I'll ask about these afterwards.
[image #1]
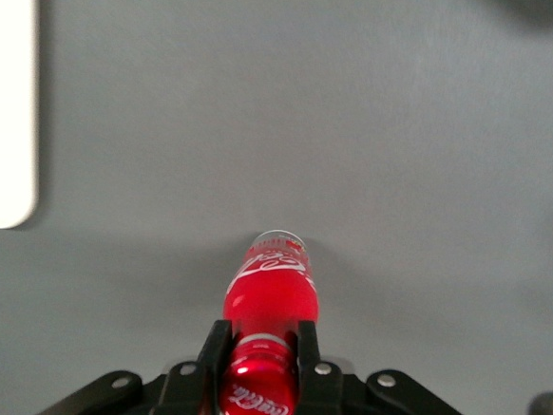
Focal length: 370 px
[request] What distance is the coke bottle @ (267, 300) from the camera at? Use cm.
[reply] 18.6
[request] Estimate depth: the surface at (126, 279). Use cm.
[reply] 35.1
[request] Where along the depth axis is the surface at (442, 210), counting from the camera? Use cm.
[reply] 33.4
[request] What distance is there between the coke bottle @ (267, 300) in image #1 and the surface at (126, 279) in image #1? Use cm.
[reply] 21.7
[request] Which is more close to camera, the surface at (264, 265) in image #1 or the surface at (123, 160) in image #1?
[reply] surface at (264, 265) in image #1
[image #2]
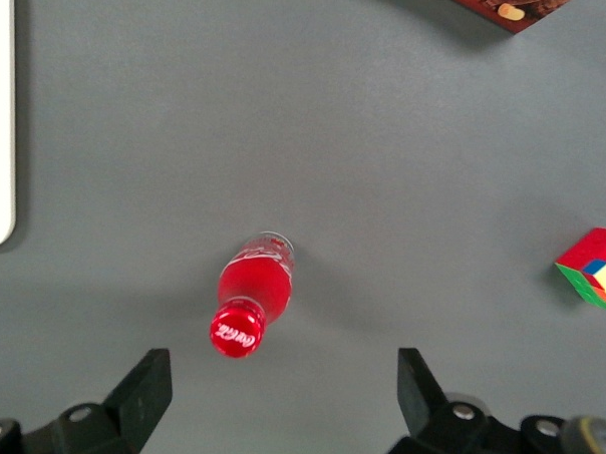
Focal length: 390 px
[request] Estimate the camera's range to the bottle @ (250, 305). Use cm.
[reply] 21.5
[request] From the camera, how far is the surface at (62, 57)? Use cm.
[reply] 35.4
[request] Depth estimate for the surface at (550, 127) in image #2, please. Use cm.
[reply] 37.6
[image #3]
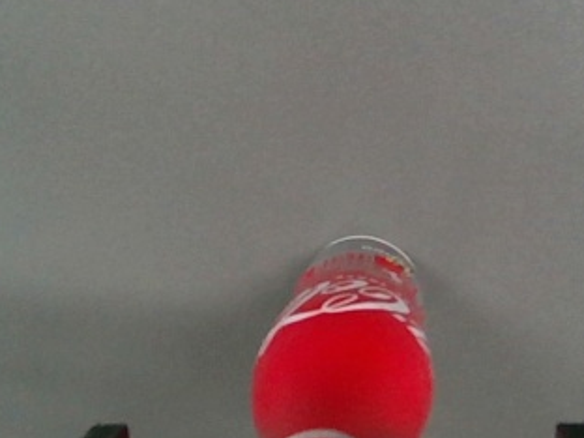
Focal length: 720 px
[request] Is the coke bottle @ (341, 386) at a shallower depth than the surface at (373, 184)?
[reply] Yes
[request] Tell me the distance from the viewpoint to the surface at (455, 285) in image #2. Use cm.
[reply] 39.4
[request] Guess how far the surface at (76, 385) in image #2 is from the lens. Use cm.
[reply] 39.4
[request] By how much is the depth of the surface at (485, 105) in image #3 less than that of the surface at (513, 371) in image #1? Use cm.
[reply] 6.1
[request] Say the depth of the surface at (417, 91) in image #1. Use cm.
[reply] 31.9
